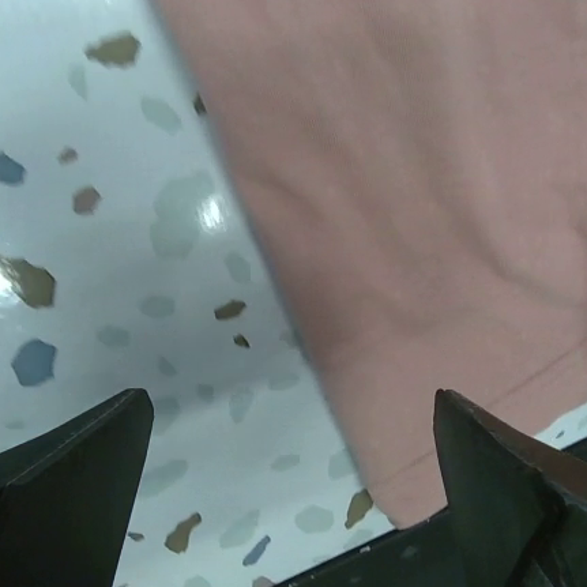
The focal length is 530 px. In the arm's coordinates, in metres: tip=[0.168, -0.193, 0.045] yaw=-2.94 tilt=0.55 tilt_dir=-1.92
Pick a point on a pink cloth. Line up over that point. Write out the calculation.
Pink cloth: pixel (421, 131)
Where the gripper would land: (259, 345)
Gap right in the picture ≈ 0.055 m
Gap up in the picture ≈ 0.069 m
Picture right, in the arm's axes = (cos(yaw), sin(yaw)) = (cos(-2.94), sin(-2.94)) = (-0.980, -0.200)
Picture up, in the arm's axes = (-sin(yaw), cos(yaw)) = (0.200, -0.980)
Move = gap right × picture right + gap up × picture up = 0.055 × (-0.980, -0.200) + 0.069 × (0.200, -0.980) = (-0.040, -0.079) m
Goal = tip + move = (0.168, -0.193) + (-0.040, -0.079) = (0.128, -0.272) m
Length of the move = √((-0.040)² + (-0.079)²) = 0.089 m
Lined up already (within 0.02 m)? 0.089 ≥ 0.02, so no
